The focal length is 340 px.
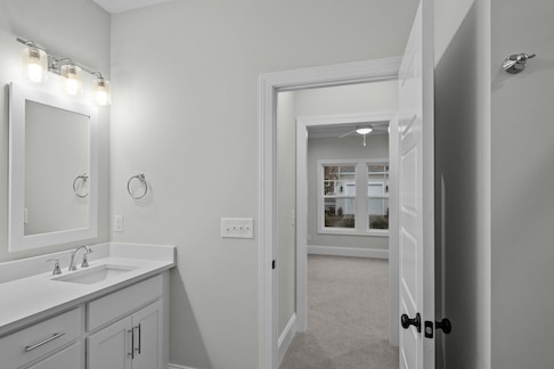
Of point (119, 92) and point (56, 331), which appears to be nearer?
point (56, 331)

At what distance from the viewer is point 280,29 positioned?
2099mm

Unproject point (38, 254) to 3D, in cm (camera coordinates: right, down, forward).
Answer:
(-139, 41, 185)

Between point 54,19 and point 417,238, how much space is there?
7.68 feet

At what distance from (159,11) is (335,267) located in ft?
17.0

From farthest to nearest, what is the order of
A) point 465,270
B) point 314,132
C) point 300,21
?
1. point 314,132
2. point 300,21
3. point 465,270

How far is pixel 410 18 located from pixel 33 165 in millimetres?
2237

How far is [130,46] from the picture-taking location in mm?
2393

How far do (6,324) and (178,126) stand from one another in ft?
4.82

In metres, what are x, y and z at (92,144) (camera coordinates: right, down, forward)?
(-1.27, -0.28, 2.25)

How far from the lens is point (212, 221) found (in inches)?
86.2

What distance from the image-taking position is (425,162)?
3.91ft

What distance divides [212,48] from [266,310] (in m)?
1.70

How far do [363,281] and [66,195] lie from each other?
441 centimetres

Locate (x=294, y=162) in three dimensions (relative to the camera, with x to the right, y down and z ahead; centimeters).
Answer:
(16, -22, 346)

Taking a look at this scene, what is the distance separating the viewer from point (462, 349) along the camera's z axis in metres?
1.34

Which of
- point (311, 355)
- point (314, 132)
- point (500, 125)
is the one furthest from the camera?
point (314, 132)

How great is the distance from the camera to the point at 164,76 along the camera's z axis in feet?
7.55

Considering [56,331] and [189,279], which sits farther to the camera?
[189,279]

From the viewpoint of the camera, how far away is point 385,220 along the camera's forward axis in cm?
738

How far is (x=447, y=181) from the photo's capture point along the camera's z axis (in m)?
1.56

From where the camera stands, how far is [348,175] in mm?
7578

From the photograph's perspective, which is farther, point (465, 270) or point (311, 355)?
point (311, 355)
